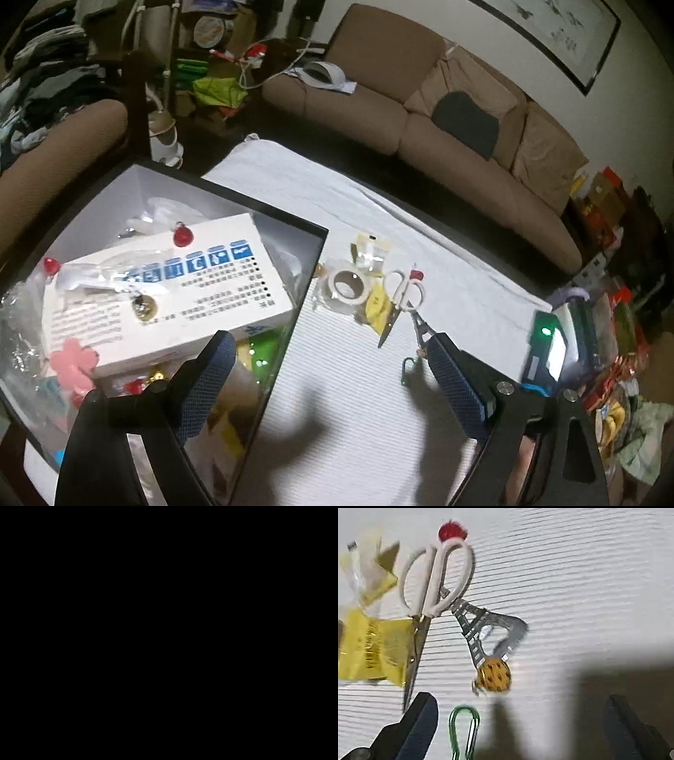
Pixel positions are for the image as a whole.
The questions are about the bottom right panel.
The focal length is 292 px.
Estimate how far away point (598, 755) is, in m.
0.149
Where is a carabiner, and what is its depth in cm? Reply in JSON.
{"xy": [465, 737], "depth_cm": 17.9}
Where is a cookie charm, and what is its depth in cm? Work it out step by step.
Pixel: (494, 676)
Edges: (476, 672), (511, 677)
Apparent size = sqrt((511 - 476)**2 + (677 - 672)**2) = 35 px
Physical size ~ 2.3 cm
Distance = focal length * physical size / apparent size = 292 * 2.3 / 35 = 19.2 cm
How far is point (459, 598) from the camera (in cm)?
22.1
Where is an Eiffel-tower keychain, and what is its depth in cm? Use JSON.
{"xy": [484, 625], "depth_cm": 20.5}
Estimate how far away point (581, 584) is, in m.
0.191
